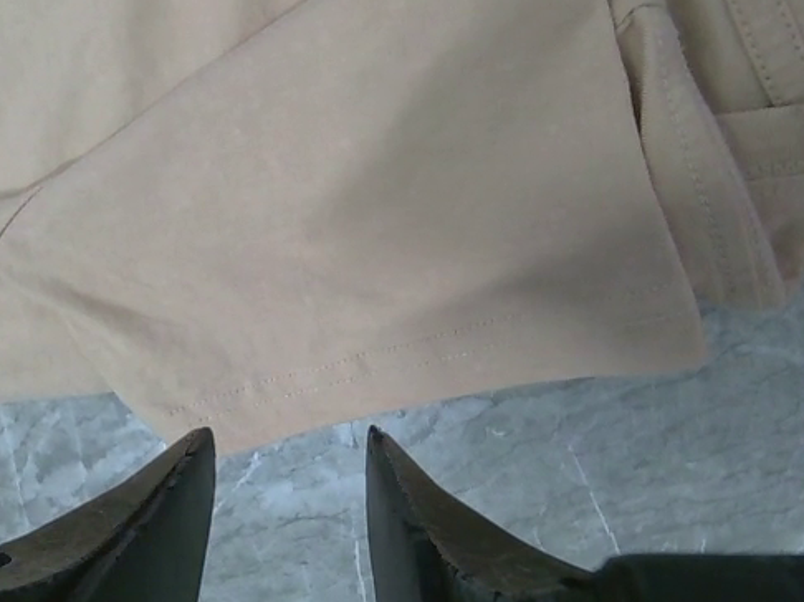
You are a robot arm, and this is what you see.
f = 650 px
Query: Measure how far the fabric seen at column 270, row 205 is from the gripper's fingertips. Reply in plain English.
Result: I'd put it at 0.091 meters.
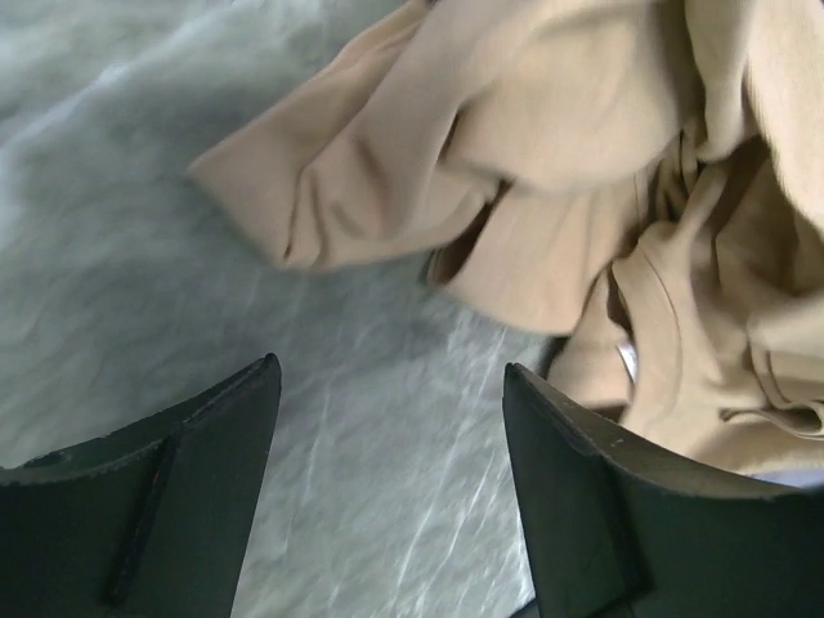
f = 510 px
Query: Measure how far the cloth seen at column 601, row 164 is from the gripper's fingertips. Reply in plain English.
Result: I'd put it at 0.083 meters.
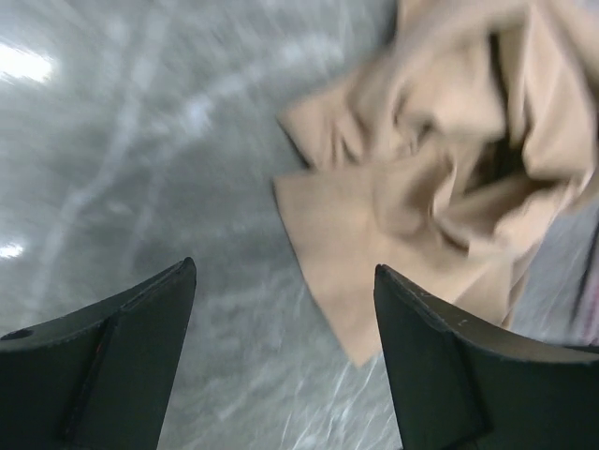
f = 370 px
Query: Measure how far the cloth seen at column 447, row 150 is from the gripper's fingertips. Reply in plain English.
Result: I'd put it at 0.129 meters.
